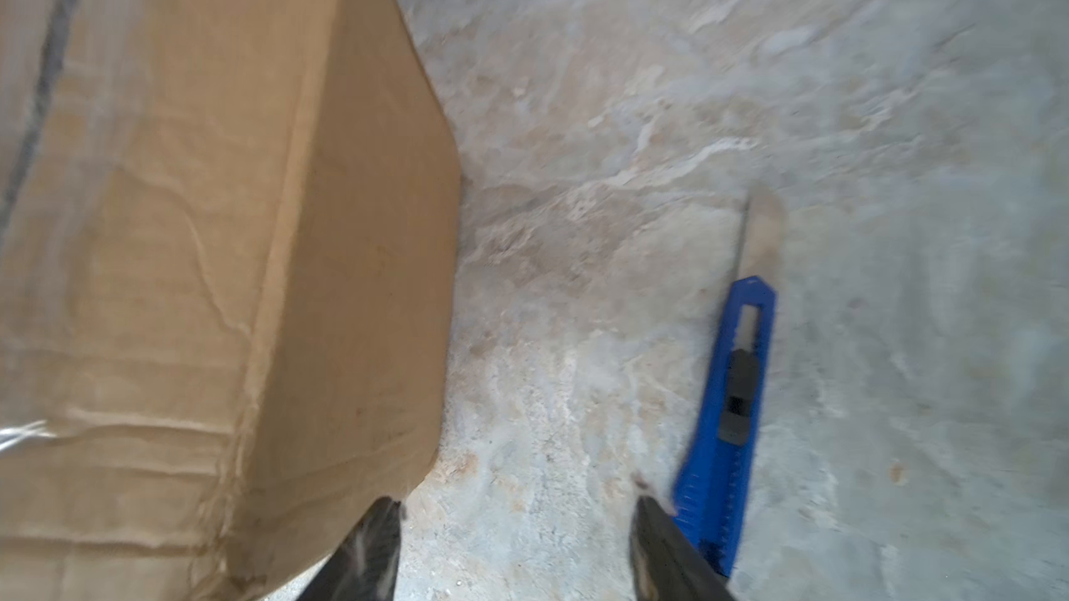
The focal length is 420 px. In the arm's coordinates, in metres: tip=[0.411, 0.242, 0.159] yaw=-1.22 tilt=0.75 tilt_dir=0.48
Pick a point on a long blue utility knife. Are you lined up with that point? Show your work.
Long blue utility knife: at (714, 478)
Going straight down, the gripper lands at: (532, 456)
Offset right in the image ≈ 0.091 m
Offset up in the image ≈ -0.009 m
Image right, in the arm's axes = (cos(yaw), sin(yaw)) = (cos(-1.22), sin(-1.22)) = (0.344, -0.939)
Image up, in the arm's axes = (-sin(yaw), cos(yaw)) = (0.939, 0.344)
Move = offset right · image right + offset up · image up = 0.091 · (0.344, -0.939) + (-0.009) · (0.939, 0.344) = (0.023, -0.089) m
Goal = tip + move = (0.411, 0.242) + (0.023, -0.089) = (0.434, 0.153) m
Distance to move = √(0.023² + (-0.089)²) = 0.092 m
Lined up (within 0.02 m)? 0.092 ≥ 0.02, so no
